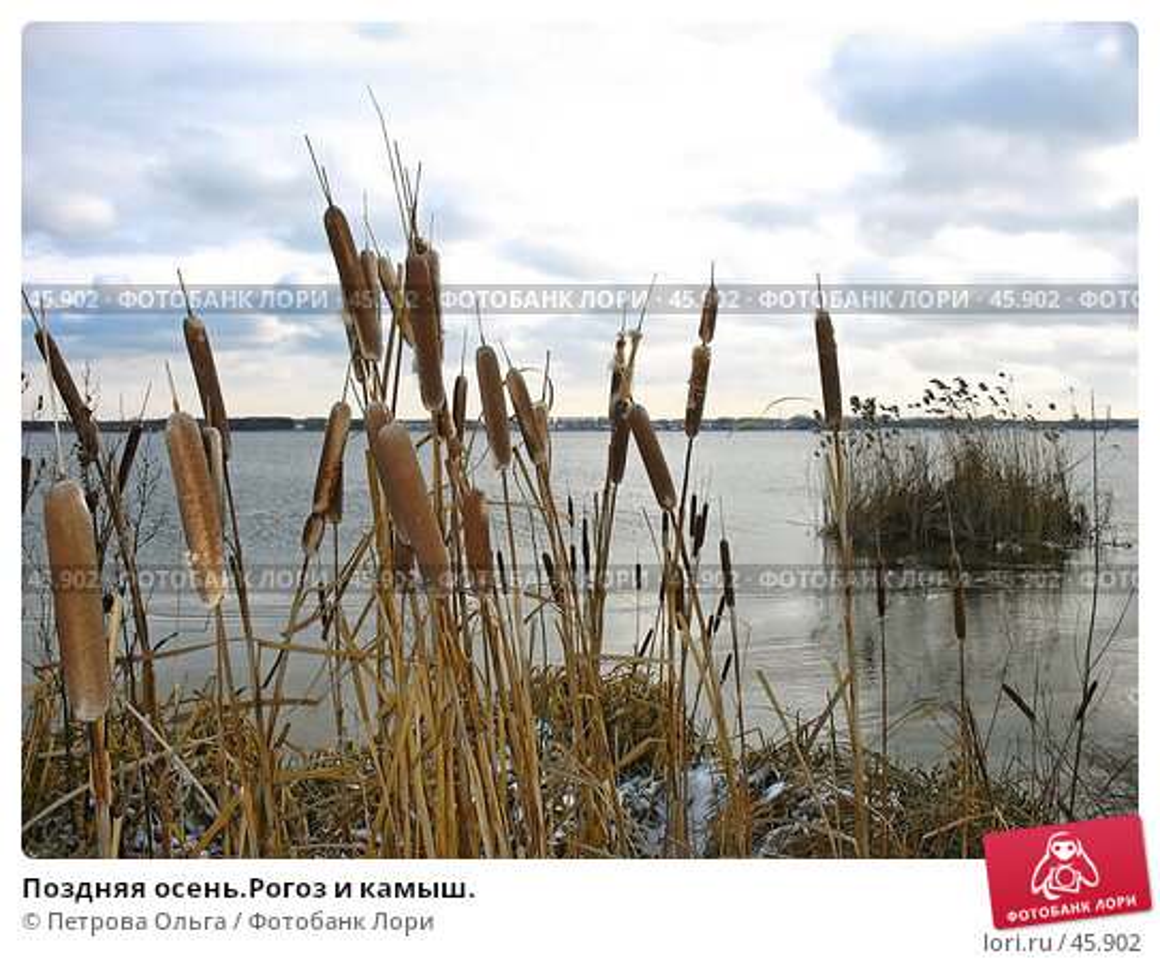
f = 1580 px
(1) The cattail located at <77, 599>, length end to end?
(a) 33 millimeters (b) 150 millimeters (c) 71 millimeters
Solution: b
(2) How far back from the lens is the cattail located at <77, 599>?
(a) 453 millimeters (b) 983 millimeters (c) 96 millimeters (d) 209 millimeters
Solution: b
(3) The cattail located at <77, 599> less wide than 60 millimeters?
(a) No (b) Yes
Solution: b
